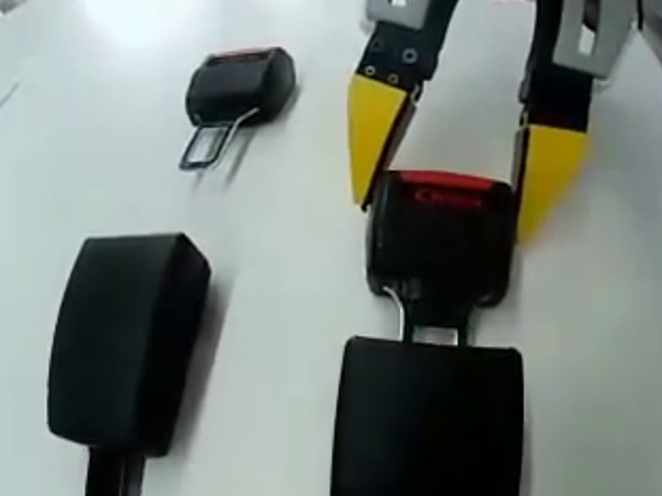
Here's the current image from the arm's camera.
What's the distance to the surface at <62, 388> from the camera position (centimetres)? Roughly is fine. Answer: 13
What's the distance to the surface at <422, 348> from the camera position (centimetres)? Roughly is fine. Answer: 12
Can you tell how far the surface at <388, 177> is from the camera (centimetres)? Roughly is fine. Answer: 16
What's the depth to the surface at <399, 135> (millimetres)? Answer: 167
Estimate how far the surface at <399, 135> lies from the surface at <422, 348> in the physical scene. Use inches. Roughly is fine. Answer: 3
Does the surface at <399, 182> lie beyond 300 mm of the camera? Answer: No.
